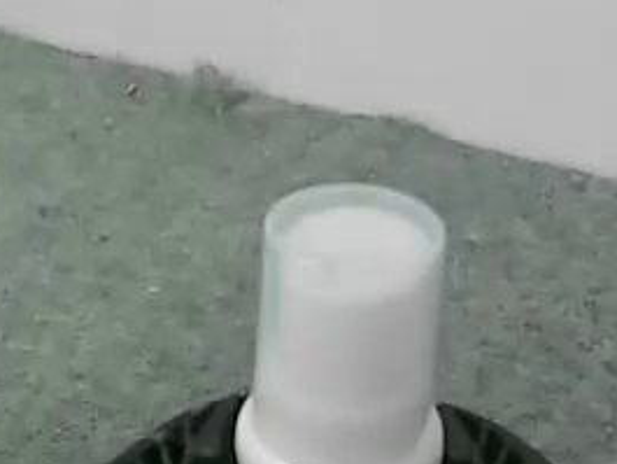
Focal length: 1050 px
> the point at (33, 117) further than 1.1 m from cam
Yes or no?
no
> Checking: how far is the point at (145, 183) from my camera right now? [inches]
16.6 in
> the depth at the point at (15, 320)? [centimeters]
36.5 cm
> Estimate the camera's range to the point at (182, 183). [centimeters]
41.8 cm
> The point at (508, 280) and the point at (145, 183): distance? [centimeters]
15.5 cm
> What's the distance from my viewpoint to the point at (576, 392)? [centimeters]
30.3 cm
